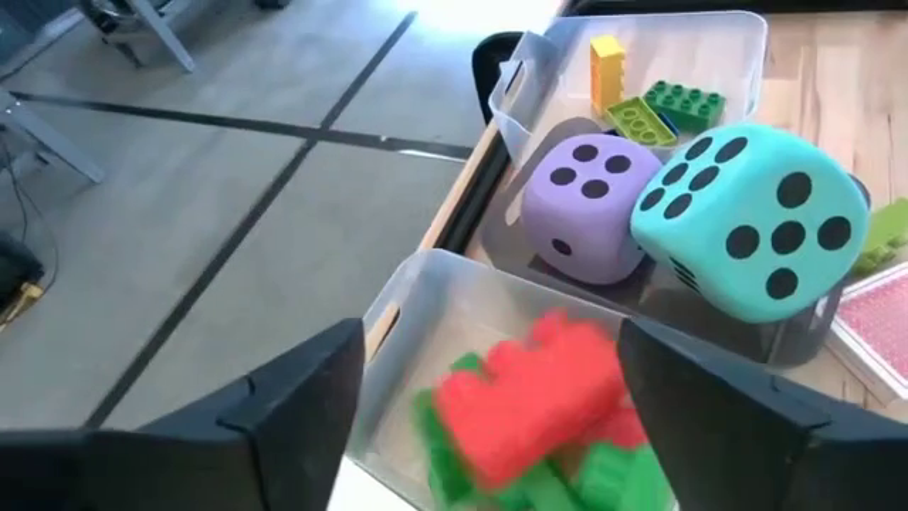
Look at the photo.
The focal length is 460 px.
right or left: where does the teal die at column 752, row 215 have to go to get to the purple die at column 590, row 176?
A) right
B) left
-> B)
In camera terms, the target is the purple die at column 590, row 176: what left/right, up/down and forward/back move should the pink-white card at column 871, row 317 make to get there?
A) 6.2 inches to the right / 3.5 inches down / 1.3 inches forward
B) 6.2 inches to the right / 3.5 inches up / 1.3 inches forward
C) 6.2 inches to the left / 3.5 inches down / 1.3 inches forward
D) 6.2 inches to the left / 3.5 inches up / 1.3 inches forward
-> D)
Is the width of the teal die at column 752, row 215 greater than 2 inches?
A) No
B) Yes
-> B)
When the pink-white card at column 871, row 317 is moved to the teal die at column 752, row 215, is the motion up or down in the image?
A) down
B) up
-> B)
